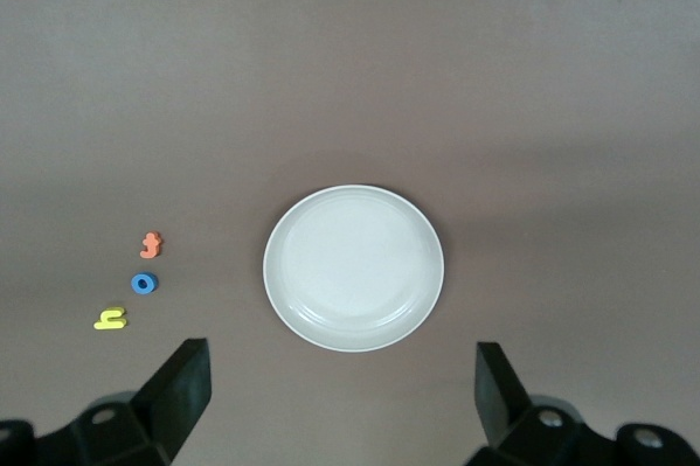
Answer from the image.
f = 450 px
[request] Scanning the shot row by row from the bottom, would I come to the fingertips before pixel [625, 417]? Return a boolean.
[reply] False
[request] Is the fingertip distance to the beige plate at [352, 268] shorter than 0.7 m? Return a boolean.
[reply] True
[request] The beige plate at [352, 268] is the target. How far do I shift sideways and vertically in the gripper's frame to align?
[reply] Left: 0.014 m and down: 0.073 m
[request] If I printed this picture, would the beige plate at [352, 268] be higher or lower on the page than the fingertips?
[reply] Higher
